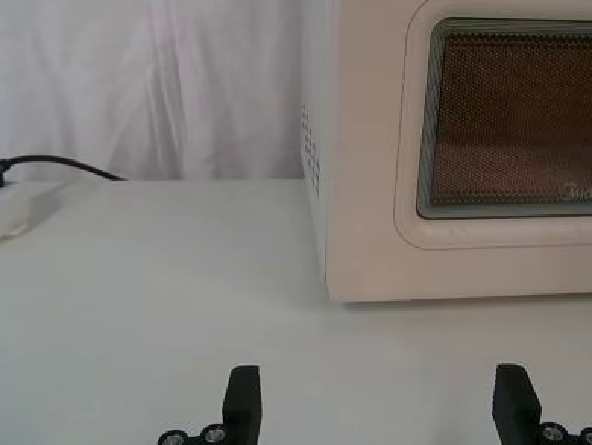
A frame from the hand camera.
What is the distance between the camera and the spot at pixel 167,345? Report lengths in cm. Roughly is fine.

~38 centimetres

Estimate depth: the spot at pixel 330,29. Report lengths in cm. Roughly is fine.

~33 centimetres

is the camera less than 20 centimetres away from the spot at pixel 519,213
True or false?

false

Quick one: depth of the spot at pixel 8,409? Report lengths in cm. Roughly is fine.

~33 centimetres

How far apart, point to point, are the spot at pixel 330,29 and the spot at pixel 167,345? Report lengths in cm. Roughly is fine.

~21 centimetres

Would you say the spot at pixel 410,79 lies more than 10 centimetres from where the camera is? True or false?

true

